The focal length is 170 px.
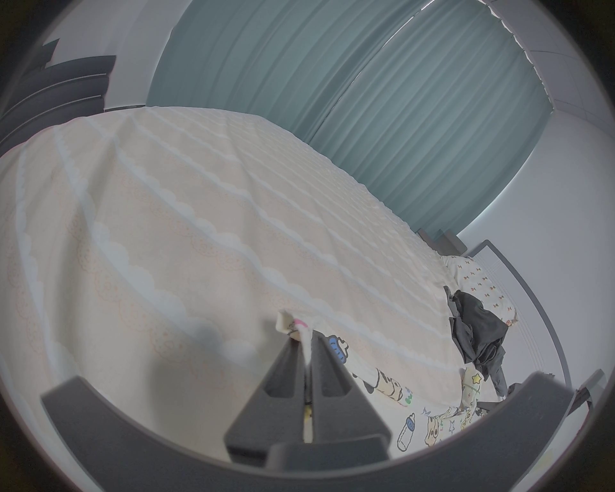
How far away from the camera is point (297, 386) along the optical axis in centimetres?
5.1

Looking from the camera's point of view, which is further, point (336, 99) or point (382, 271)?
point (336, 99)

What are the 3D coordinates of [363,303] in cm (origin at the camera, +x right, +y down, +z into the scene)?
(7.3, 7.4, 20.1)

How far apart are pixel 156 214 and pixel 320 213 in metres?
0.25

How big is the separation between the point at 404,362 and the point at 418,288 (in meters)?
0.25

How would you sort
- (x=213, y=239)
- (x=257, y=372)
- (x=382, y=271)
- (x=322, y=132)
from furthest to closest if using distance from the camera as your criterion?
(x=322, y=132) → (x=382, y=271) → (x=213, y=239) → (x=257, y=372)

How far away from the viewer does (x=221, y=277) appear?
0.12m

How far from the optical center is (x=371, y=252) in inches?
12.84

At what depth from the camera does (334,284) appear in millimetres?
194

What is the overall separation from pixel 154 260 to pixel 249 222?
104mm

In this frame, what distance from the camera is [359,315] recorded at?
18.1 cm

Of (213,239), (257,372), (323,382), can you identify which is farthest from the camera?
(213,239)

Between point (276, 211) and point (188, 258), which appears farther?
point (276, 211)

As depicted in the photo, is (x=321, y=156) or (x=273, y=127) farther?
(x=321, y=156)

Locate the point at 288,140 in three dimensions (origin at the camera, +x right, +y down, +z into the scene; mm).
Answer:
(-84, -477, 672)

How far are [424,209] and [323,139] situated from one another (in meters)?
1.06

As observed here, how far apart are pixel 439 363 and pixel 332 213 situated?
14.08 inches

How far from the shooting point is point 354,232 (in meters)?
0.35

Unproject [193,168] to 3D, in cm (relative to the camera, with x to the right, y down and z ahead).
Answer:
(-15.2, -10.4, 18.5)

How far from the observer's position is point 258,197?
0.23 meters

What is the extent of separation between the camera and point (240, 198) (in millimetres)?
199

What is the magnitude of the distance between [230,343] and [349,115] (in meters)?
1.34

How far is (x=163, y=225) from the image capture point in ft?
0.37
